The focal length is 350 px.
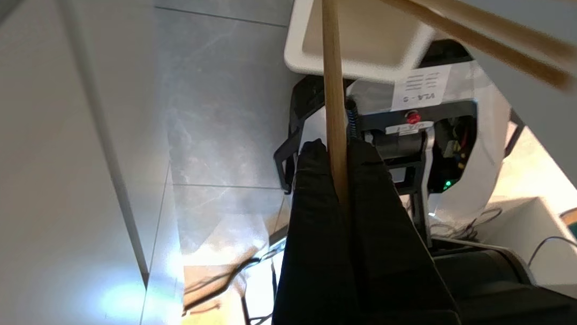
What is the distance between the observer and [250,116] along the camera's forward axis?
925 millimetres

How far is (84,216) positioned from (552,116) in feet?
1.34

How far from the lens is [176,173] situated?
41.99 inches

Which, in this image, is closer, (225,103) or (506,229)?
(225,103)

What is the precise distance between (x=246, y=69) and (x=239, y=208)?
0.54 m

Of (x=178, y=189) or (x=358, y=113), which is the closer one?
(x=358, y=113)

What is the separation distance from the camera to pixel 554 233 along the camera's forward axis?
49.69 inches

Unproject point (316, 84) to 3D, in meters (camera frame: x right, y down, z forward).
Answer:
(0.057, -0.158, 0.710)

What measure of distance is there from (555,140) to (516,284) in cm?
33.7

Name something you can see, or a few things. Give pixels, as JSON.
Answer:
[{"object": "box", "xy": [360, 37]}, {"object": "wooden chopstick", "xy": [333, 75]}]

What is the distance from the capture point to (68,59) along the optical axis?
310 mm

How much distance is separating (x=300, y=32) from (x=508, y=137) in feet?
2.56

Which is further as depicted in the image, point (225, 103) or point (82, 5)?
point (225, 103)

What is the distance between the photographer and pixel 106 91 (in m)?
0.41

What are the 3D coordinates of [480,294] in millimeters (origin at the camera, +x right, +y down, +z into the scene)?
(257, 177, 448)

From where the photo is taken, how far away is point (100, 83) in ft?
1.29

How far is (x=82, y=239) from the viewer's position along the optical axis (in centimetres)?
35.0

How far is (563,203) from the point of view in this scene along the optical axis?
4.480ft
